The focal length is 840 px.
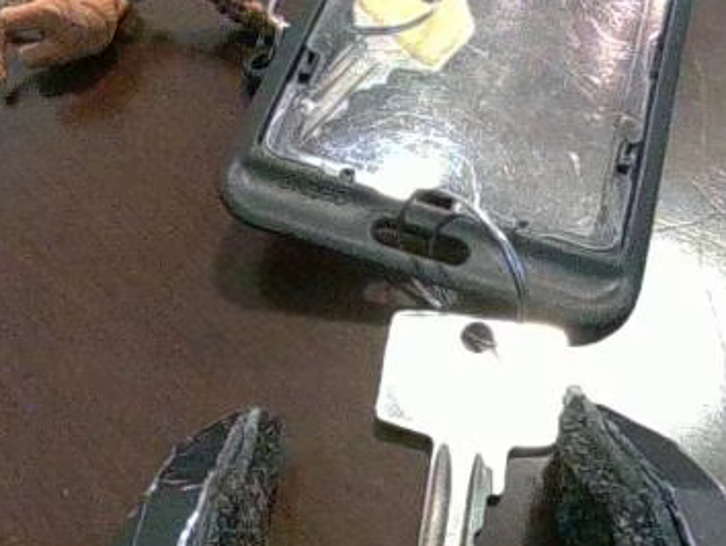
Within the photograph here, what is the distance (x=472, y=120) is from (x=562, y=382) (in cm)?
4.6

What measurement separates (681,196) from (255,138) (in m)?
0.069

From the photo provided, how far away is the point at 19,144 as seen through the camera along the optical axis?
0.500 feet

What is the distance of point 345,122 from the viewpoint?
0.137m

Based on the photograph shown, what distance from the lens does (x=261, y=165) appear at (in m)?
0.129

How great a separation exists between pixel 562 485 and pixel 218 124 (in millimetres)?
86

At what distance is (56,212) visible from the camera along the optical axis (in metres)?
0.143

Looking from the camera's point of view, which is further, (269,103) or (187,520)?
(269,103)

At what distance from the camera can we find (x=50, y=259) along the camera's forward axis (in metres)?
0.137

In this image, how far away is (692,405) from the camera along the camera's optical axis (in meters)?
0.120

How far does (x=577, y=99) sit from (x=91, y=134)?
8.5cm

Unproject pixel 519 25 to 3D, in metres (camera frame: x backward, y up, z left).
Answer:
(-0.150, 0.043, -0.027)

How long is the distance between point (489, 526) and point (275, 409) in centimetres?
3.4

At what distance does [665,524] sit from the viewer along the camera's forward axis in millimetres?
79

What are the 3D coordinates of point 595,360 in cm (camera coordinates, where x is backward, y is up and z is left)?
(-12.4, -1.3, -3.4)

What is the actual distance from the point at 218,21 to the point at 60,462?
92 millimetres

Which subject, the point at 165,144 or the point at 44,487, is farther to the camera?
the point at 165,144

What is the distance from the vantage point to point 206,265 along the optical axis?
0.440ft

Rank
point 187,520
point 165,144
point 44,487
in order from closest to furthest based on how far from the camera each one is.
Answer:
1. point 187,520
2. point 44,487
3. point 165,144

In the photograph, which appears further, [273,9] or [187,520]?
[273,9]

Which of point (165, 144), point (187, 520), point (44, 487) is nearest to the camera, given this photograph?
point (187, 520)

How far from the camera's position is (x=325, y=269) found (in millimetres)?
133

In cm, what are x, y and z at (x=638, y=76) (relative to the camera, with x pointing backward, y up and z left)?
(-14.5, 3.3, -4.6)
